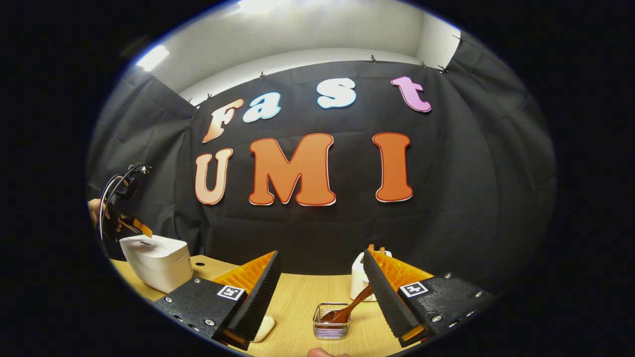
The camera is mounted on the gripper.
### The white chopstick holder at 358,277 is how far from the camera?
33.9cm

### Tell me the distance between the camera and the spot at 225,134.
66.1cm

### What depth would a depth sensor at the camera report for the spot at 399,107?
57.7cm

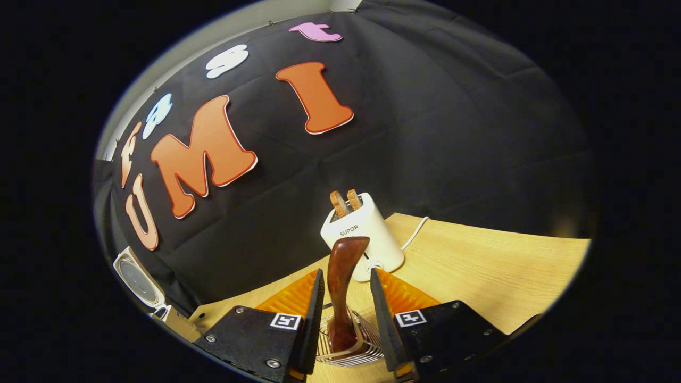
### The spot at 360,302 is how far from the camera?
25.5cm

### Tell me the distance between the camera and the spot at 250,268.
42.3cm

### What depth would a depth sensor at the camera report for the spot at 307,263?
47.8cm

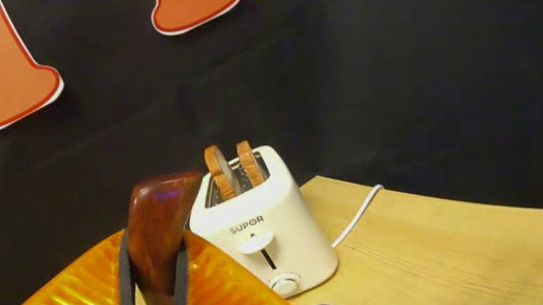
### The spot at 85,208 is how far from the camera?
41.1cm

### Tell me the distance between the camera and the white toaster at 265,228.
30.2cm

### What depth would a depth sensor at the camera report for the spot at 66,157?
37.6cm

